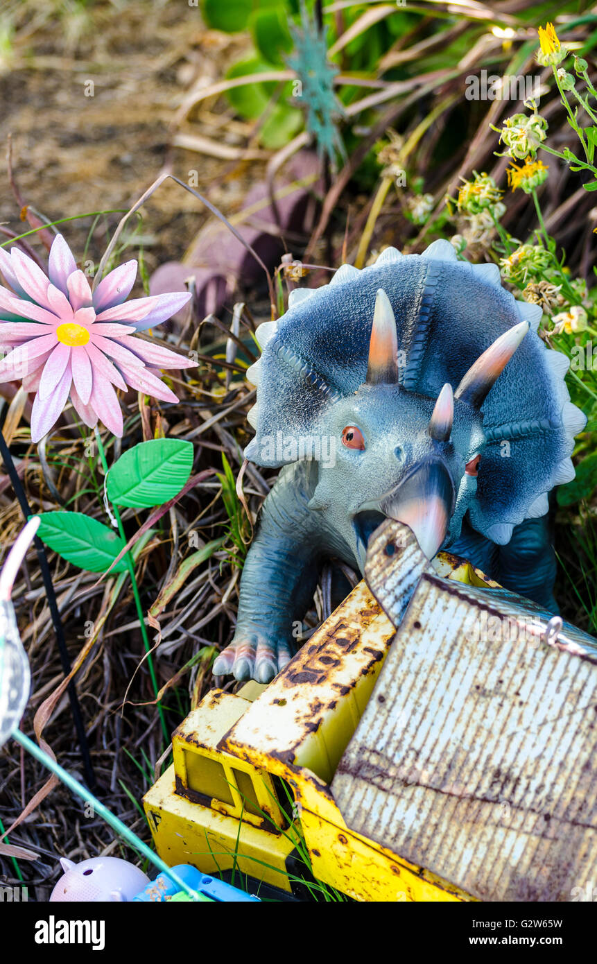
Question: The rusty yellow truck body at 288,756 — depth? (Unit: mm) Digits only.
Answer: 751

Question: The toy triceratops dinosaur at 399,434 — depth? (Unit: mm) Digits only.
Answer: 835

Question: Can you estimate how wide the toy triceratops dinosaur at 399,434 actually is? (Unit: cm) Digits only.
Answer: 23.5

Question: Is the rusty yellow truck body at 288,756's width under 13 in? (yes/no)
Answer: Yes.

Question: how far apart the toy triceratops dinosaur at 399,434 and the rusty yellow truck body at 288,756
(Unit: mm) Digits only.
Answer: 206

